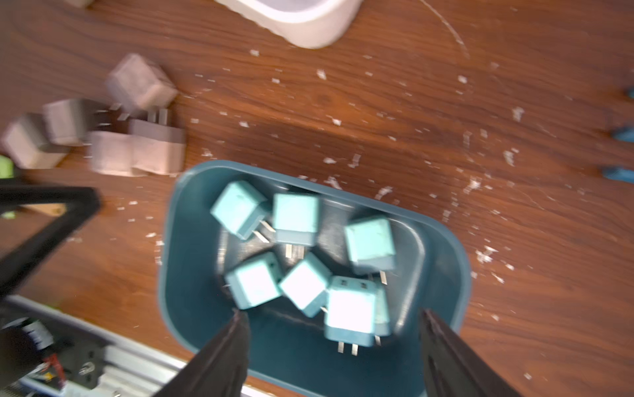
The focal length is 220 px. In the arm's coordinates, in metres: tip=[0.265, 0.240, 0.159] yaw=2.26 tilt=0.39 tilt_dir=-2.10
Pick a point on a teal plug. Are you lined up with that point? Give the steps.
Teal plug: pixel (254, 279)
Spot straight below the gripper: (345, 238)
Error right in the image: about -0.088 m
Error up in the image: about -0.035 m
Image right, in the arm's axes = (cos(yaw), sin(yaw)) = (cos(2.26), sin(2.26)) = (-0.636, 0.772)
Image up, in the arm's axes = (-sin(yaw), cos(yaw)) = (-0.772, -0.636)
Move = error right * image right + error up * image up = -0.088 * (-0.636, 0.772) + (-0.035) * (-0.772, -0.636) = (0.083, -0.046) m
New position = tip + move = (0.265, 0.240) + (0.083, -0.046) = (0.348, 0.194) m
Length of the move = sqrt(0.083^2 + (-0.046)^2) = 0.095 m
Lined up (within 0.02 m)? 0.095 >= 0.02, so no
